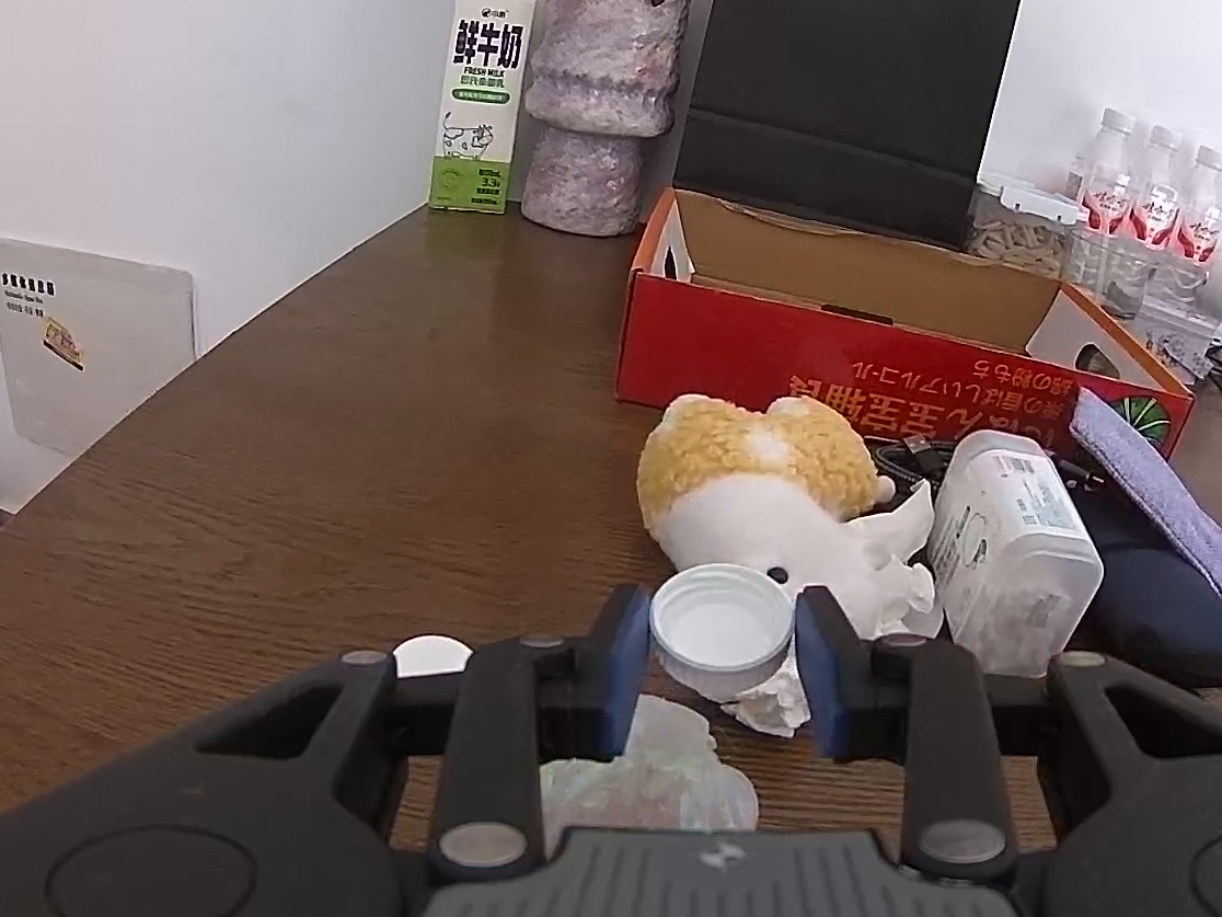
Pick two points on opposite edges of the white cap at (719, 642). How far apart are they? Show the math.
Physical size ≈ 2.4 cm
Opposite edges: (715, 701), (725, 564)
Size in pixels = √((725 − 715)² + (701 − 564)²) = 137 px
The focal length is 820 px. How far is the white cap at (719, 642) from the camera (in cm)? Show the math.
Depth = focal length × physical size ÷ size in pixels = 820 × 2.4 ÷ 137 = 14.4 cm
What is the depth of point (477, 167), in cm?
69.0
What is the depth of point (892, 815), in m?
0.22
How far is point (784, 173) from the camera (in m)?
0.68
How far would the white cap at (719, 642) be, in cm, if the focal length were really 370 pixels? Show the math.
Depth = focal length × physical size ÷ size in pixels = 370 × 2.4 ÷ 137 = 6.5 cm
